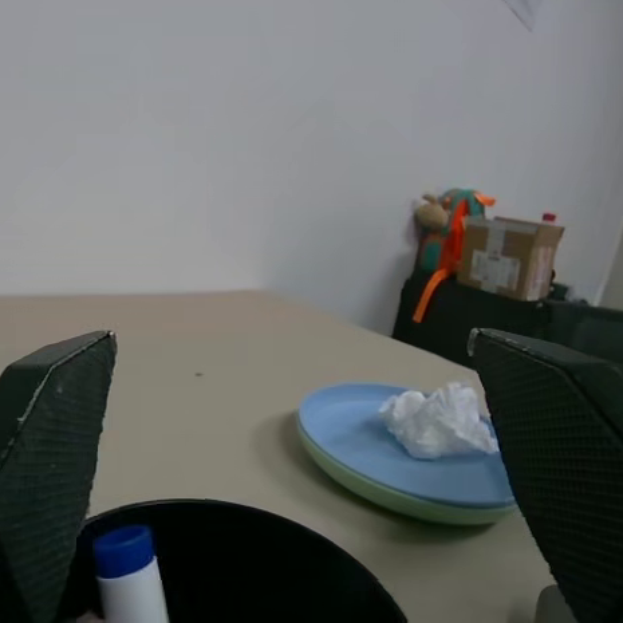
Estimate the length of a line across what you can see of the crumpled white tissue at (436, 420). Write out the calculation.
Actual size ≈ 4.9 cm
Endpoints: (432, 393), (443, 456)
Size in pixels = √((443 − 432)² + (456 − 393)²) = 64 px
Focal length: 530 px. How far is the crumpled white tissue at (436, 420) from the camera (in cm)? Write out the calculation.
Depth = focal length × actual size ÷ size in pixels = 530 × 4.9 ÷ 64 = 40.6 cm
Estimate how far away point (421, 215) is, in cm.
116.7
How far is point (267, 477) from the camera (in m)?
0.354
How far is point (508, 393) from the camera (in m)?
0.089
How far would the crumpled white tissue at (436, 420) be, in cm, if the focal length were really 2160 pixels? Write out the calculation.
Depth = focal length × actual size ÷ size in pixels = 2160 × 4.9 ÷ 64 = 165.4 cm
